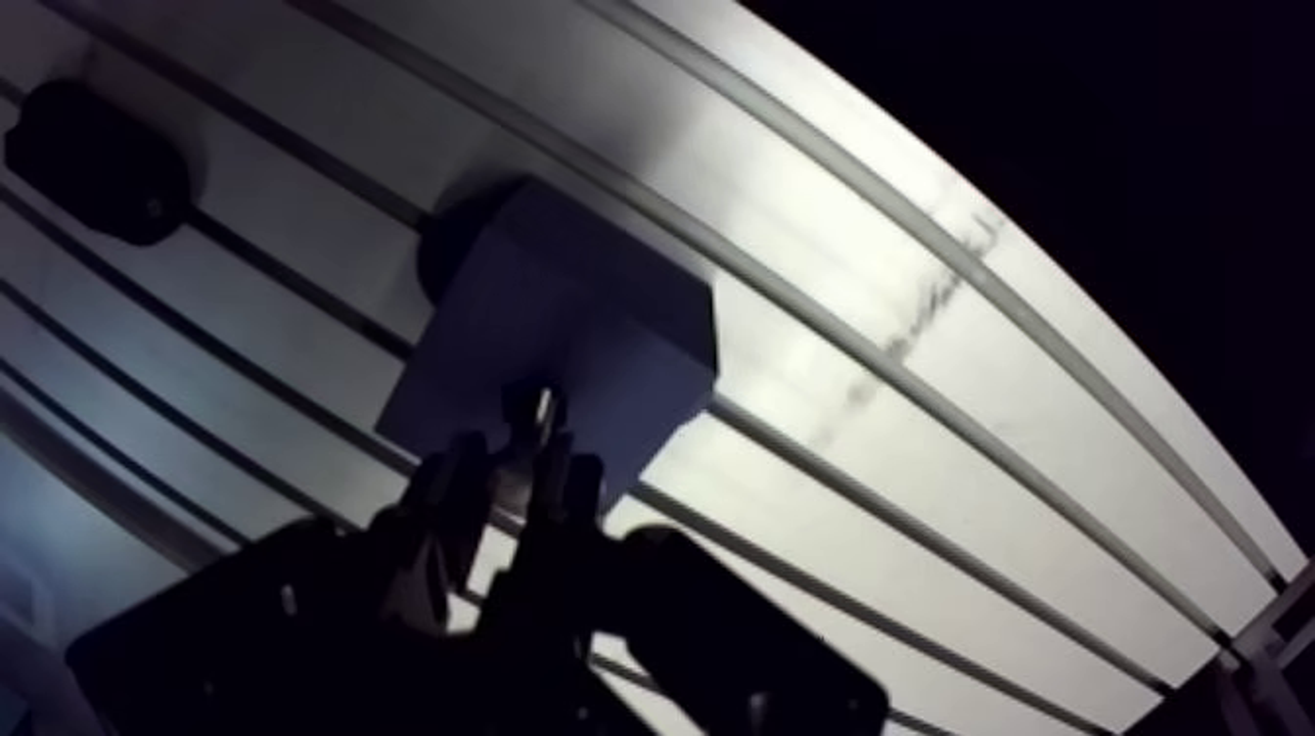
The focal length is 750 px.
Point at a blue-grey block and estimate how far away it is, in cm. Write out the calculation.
Pixel: (568, 310)
Edge pixels: (438, 306), (712, 385)
Size in the image = sqrt((712 - 438)^2 + (385 - 306)^2) = 285 px
True size ≈ 7.7 cm
Depth = focal length * true size / size in the image = 750 * 7.7 / 285 = 20.3 cm
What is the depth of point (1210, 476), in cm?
29.1
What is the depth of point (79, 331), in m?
0.284
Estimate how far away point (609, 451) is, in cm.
21.4
